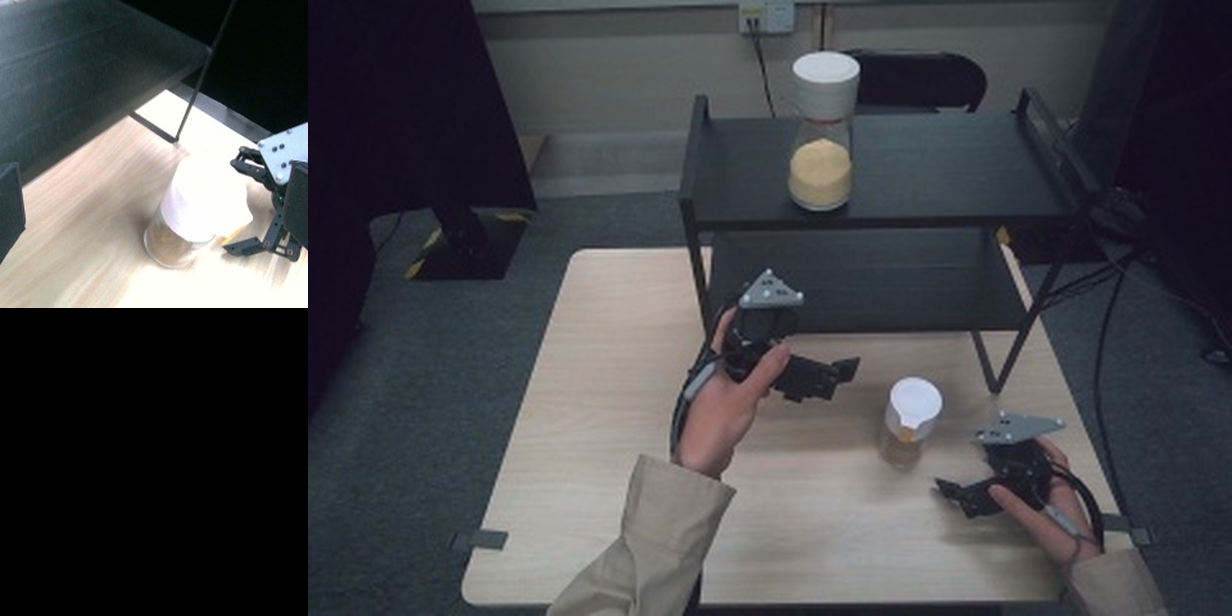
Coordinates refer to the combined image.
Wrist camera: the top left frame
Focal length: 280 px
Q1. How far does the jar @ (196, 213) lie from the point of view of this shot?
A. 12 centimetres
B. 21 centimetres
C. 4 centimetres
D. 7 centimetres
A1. B

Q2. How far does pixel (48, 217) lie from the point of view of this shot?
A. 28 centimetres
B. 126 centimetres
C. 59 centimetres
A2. A

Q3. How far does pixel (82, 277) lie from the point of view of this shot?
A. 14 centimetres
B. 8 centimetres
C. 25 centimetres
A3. C

